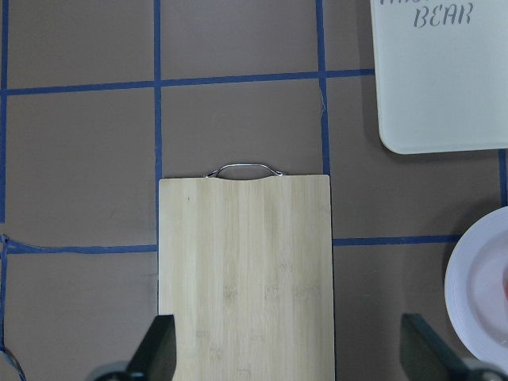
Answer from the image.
fingertip distance (the plate near [477, 270]): 17.3 inches
